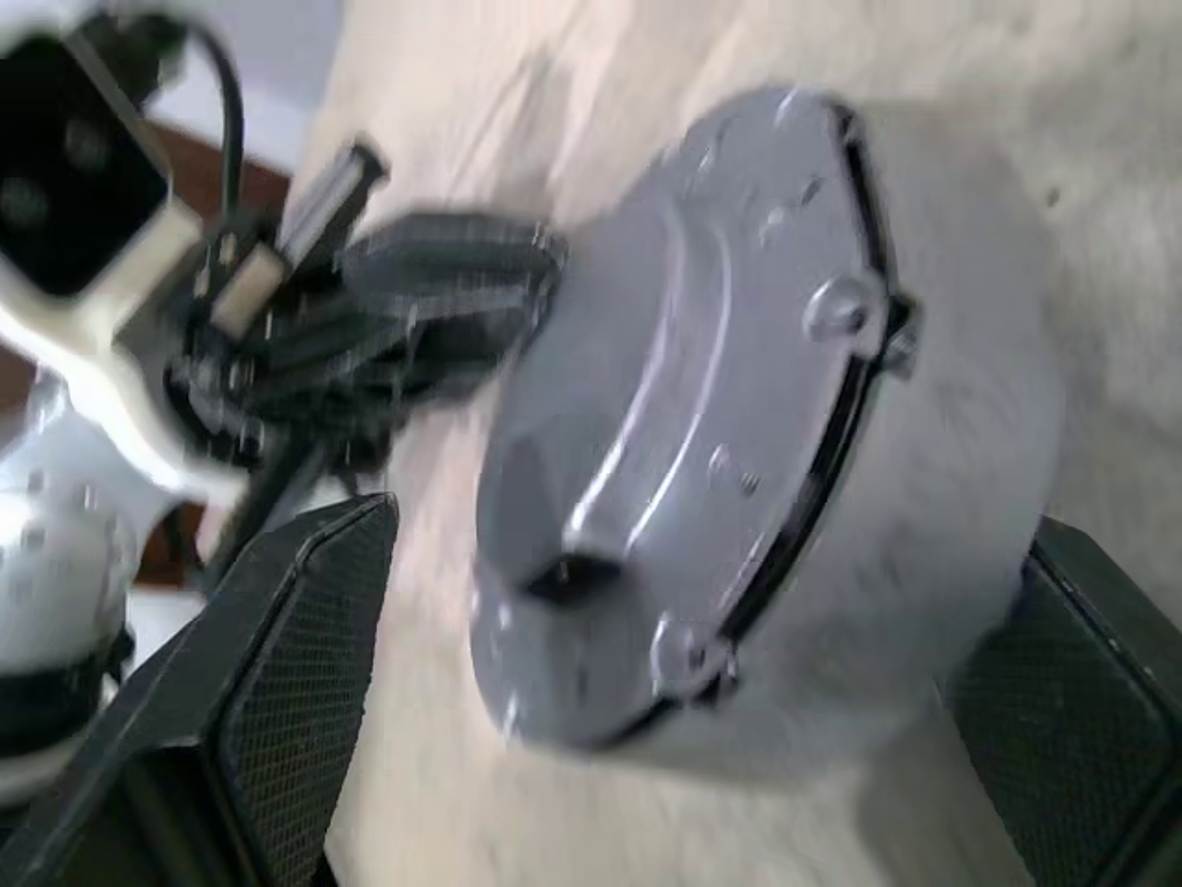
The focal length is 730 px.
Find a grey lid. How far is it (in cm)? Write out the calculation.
Pixel: (667, 407)
Edges: (515, 729), (820, 96)
Size in pixels = √((820 - 515)² + (729 - 96)²) = 703 px
True size ≈ 8.0 cm
Distance from the camera = focal length × true size / size in pixels = 730 × 8.0 / 703 = 8.3 cm
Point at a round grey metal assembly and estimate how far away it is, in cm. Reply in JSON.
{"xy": [769, 466], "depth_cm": 6.7}
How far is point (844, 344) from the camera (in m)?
0.06
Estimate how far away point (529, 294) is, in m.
0.13
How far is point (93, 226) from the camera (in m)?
0.15
